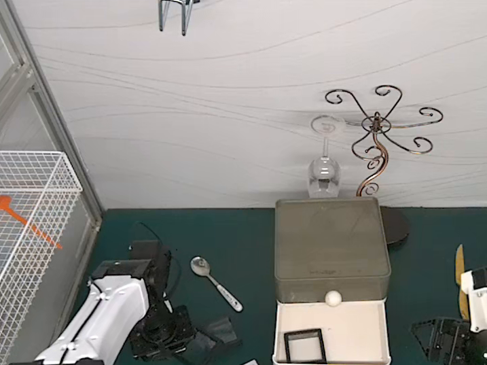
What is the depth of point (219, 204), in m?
1.223
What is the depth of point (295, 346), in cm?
90.5
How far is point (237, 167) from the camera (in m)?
1.180
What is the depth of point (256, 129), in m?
1.100
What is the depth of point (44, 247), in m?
0.720
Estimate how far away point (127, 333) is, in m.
0.612
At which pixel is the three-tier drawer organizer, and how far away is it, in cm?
(333, 274), 85.3 cm
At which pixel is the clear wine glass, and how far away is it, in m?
(323, 172), 0.971 m
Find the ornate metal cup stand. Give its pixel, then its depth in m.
(369, 147), 0.869 m
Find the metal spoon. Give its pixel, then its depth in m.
(198, 264), 1.109 m
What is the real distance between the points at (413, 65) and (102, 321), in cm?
75.3
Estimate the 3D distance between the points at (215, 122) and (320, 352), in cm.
54.3
